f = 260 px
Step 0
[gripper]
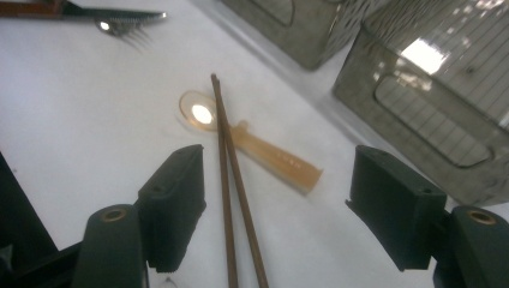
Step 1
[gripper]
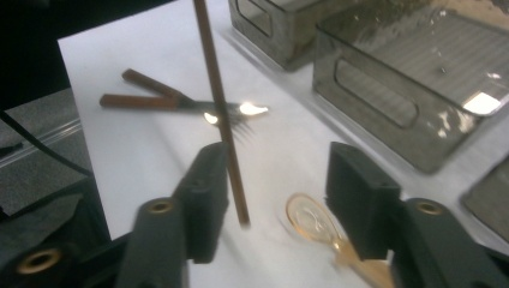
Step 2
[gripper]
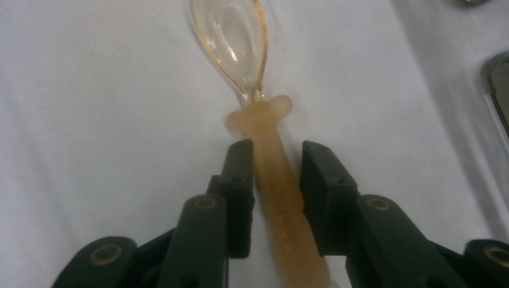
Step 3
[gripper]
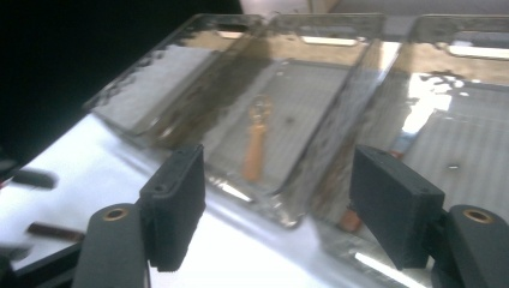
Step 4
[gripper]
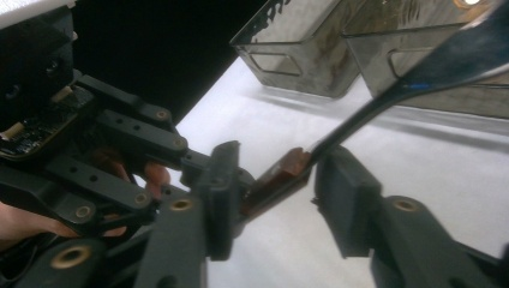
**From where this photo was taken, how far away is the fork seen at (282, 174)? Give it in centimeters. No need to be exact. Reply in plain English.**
In this image, the depth of the fork seen at (282, 174) is roughly 9 cm.

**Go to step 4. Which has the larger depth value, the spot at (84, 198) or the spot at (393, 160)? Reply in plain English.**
Of the spot at (84, 198) and the spot at (393, 160), the one with the larger depth is the spot at (393, 160).

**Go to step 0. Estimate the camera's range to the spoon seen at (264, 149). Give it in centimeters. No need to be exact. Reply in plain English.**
In camera coordinates, the spoon seen at (264, 149) has a depth of 21 cm.

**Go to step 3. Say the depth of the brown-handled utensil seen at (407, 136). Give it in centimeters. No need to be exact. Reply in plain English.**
The distance from the camera to the brown-handled utensil seen at (407, 136) is 28 cm.

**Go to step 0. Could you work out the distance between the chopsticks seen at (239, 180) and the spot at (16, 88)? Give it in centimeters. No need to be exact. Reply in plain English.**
Measured in 3D, the distance from the chopsticks seen at (239, 180) to the spot at (16, 88) is 22 cm.

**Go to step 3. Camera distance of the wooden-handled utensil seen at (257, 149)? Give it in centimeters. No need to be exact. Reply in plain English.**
Along the camera's viewing axis, the wooden-handled utensil seen at (257, 149) is 32 cm out.

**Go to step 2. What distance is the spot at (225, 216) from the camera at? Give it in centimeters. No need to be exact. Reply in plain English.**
The distance from the camera to the spot at (225, 216) is 6 cm.

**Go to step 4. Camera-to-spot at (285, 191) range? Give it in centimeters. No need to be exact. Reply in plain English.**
From the lens, the spot at (285, 191) is about 9 cm away.

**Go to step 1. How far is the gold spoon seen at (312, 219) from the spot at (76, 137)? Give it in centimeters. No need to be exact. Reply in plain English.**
The 3D distance between the gold spoon seen at (312, 219) and the spot at (76, 137) comes to 134 cm.

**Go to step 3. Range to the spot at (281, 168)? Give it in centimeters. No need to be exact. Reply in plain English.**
Measured from the camera, the spot at (281, 168) is 30 cm away.

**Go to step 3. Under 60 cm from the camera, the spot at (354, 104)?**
Yes

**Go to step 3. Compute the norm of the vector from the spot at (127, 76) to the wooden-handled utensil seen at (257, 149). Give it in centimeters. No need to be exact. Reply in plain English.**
Measured in 3D, the distance from the spot at (127, 76) to the wooden-handled utensil seen at (257, 149) is 25 cm.

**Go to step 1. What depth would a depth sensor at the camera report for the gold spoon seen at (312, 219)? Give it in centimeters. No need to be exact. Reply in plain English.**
Relative to the camera, the gold spoon seen at (312, 219) sits at a depth of 21 cm.

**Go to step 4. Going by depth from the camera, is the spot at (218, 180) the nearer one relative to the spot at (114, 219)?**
Yes

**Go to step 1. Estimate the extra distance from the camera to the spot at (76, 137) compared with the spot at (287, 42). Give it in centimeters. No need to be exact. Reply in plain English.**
From the camera, the spot at (76, 137) is more distant than the spot at (287, 42) by 93 cm.

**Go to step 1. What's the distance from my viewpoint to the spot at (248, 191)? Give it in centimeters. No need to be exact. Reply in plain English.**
The distance from the camera to the spot at (248, 191) is 23 cm.

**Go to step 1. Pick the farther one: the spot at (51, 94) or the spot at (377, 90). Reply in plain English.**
Depth comparison of the spot at (51, 94) and the spot at (377, 90): the farther is the spot at (51, 94).

